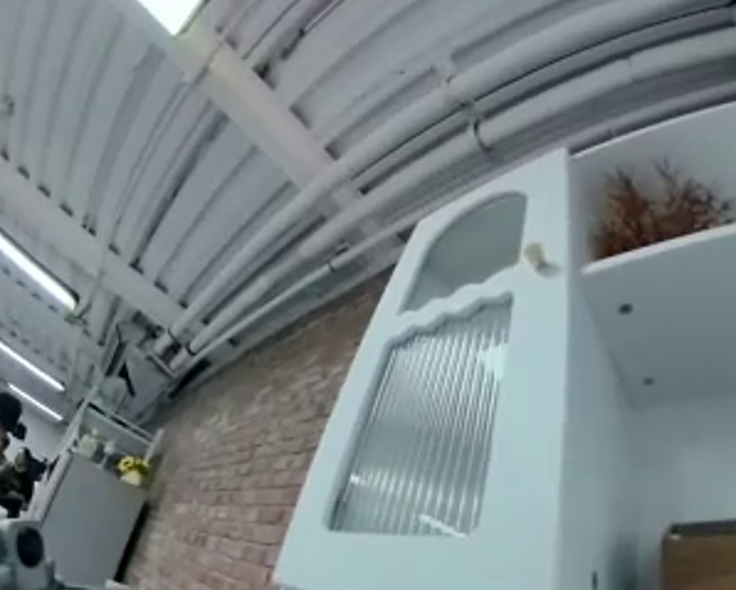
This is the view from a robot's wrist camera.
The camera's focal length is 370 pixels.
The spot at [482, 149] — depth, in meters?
1.184

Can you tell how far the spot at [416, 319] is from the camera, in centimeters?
45.8

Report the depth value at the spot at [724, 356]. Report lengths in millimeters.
299

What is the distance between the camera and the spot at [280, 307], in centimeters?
212.7

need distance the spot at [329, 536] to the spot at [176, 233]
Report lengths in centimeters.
267.2

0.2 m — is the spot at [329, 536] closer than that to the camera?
no

